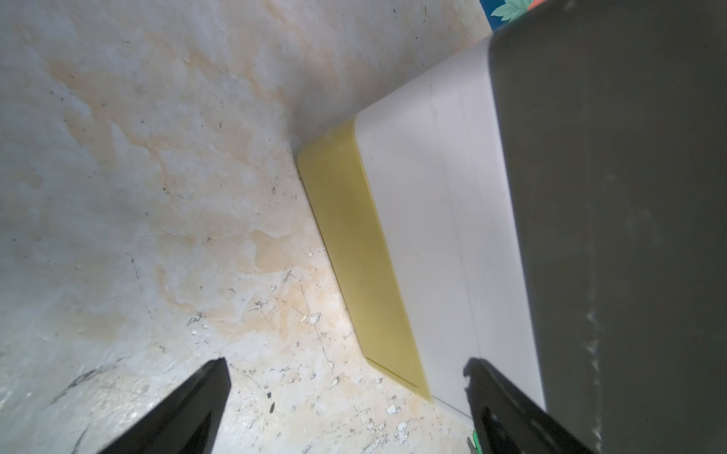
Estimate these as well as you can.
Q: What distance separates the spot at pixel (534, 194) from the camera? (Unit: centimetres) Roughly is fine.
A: Around 9 cm.
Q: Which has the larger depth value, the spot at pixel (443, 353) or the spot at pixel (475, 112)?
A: the spot at pixel (443, 353)
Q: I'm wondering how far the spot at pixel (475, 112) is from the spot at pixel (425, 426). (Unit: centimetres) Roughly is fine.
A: 33 cm
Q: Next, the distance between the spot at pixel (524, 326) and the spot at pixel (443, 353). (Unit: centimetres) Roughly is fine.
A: About 6 cm apart.
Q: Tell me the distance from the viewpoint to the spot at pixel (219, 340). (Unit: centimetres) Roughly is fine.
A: Looks like 17 cm.
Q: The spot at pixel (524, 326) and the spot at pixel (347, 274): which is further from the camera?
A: Looks like the spot at pixel (347, 274).
